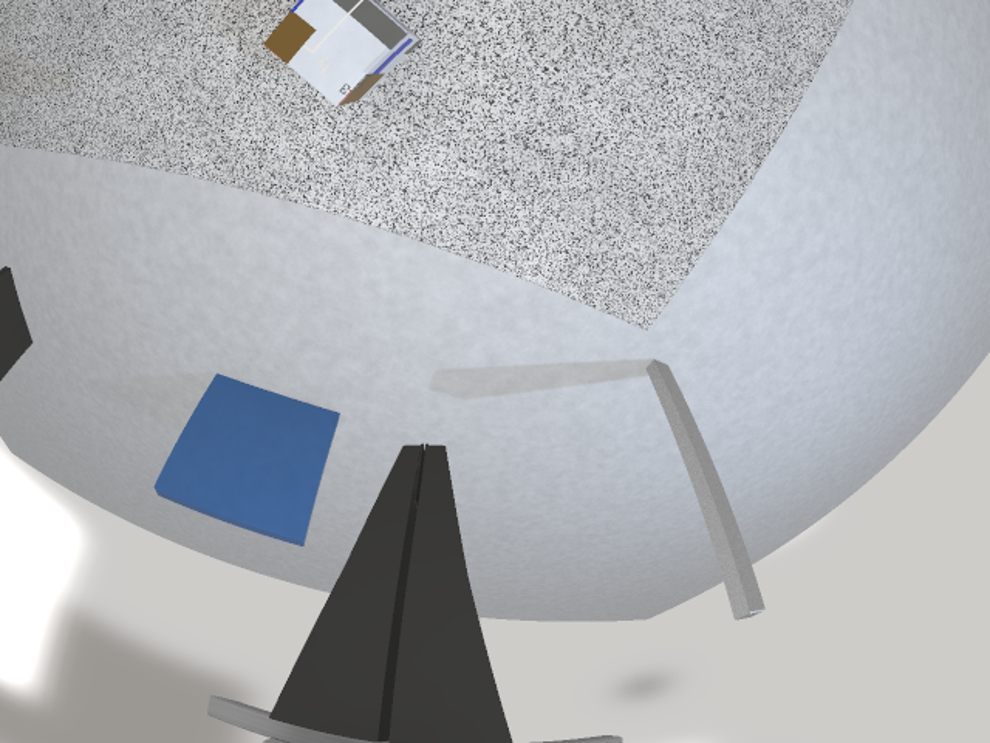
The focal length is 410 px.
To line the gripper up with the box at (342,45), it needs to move 7 centimetres to the left.
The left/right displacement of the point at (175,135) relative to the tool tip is 27 centimetres to the left.
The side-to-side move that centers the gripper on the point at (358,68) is 6 centimetres to the left.
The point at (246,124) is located 33 centimetres from the end effector's fingertips.
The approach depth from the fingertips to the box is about 19 centimetres.
